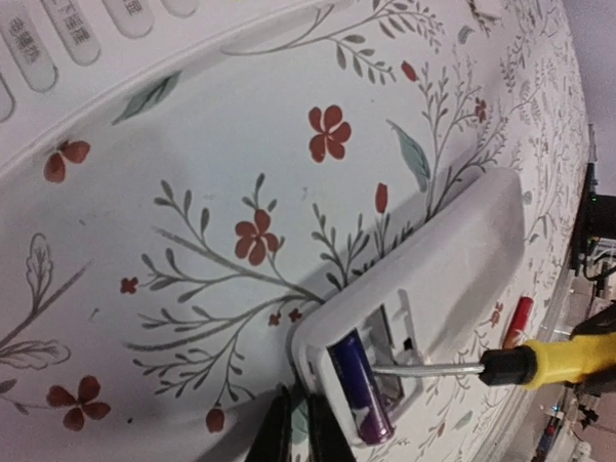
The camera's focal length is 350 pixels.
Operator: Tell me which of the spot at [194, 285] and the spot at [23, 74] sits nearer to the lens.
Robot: The spot at [23, 74].
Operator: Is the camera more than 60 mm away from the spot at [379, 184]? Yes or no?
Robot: Yes.
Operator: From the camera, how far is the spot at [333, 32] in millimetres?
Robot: About 92 mm.
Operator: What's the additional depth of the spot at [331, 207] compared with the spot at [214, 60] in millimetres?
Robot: About 26 mm.
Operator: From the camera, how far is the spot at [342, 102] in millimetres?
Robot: About 97 mm.
